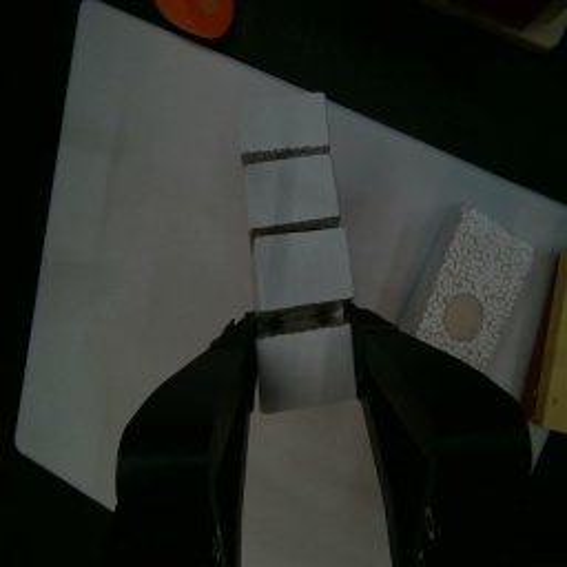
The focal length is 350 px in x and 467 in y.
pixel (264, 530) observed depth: 0.212 metres
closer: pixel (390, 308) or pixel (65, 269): pixel (390, 308)
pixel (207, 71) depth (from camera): 0.199 metres
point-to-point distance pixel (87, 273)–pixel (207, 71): 0.124 metres
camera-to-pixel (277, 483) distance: 0.209 metres
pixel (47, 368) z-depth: 0.240 metres
